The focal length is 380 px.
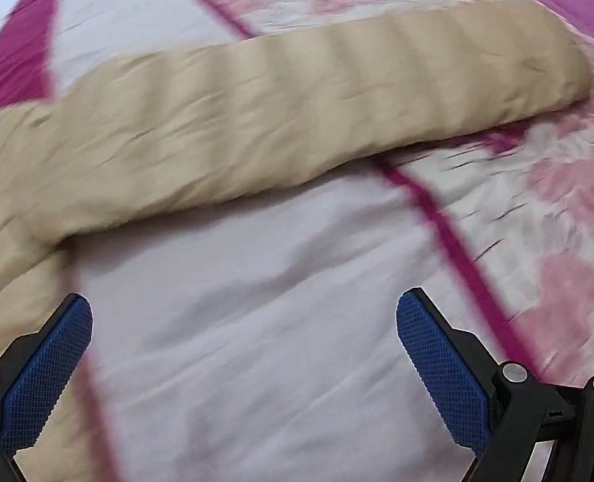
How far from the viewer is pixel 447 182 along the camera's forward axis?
0.657 ft

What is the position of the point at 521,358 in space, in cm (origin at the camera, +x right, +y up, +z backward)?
(10.9, -5.9, -14.9)

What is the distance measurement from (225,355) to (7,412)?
0.12 meters

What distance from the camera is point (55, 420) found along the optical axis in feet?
0.47

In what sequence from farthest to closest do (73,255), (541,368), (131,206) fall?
(73,255), (131,206), (541,368)

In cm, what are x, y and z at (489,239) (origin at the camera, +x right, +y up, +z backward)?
(10.4, -0.2, -18.1)

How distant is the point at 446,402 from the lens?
8.5 cm

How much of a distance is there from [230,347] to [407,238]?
10.5 cm

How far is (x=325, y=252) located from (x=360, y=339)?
49 millimetres

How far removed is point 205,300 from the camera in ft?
0.62

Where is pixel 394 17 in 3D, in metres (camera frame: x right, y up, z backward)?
(0.084, 0.172, -0.250)

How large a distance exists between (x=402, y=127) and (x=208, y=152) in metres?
0.12

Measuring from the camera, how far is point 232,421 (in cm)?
15.7

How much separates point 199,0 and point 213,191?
0.30 metres

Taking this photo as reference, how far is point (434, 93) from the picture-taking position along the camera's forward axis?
21.2 centimetres

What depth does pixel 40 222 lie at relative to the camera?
0.19 meters

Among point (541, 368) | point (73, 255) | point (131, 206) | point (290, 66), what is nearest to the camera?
point (541, 368)

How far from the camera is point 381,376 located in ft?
0.52

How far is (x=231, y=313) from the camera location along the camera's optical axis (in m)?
0.18

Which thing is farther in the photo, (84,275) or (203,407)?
(84,275)

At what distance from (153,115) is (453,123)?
191 mm

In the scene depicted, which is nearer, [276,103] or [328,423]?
[328,423]

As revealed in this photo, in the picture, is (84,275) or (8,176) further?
(8,176)
